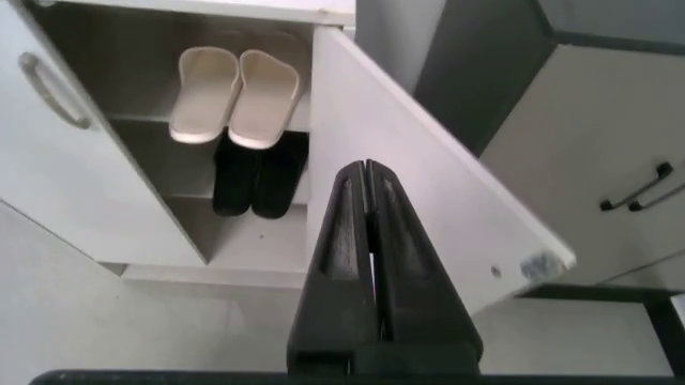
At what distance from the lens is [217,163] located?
790 millimetres

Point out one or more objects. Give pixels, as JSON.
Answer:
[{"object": "open cabinet door", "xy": [428, 182]}]

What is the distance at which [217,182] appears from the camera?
2.581ft
